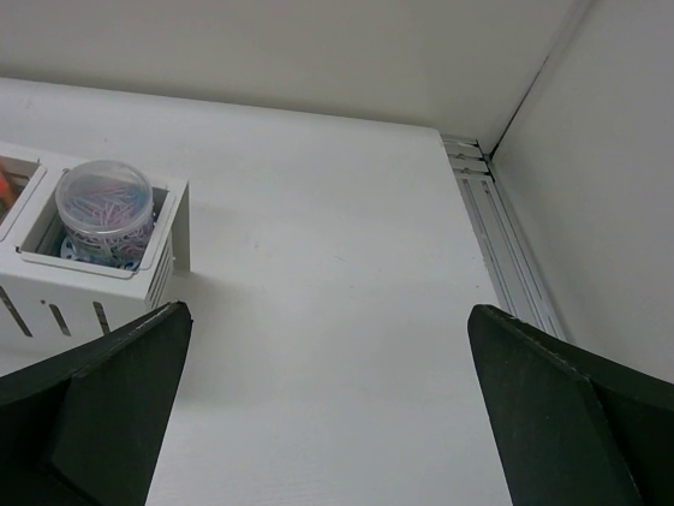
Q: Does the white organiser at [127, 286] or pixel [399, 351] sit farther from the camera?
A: That would be pixel [399, 351].
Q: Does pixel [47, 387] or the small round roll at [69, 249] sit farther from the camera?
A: That would be the small round roll at [69, 249].
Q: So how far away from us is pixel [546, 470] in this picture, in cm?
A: Estimated at 10 cm.
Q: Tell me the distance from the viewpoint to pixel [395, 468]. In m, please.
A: About 0.39 m from the camera.
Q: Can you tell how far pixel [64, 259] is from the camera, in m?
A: It's roughly 0.32 m from the lens.
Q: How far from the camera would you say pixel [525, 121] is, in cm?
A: 67 cm, roughly.
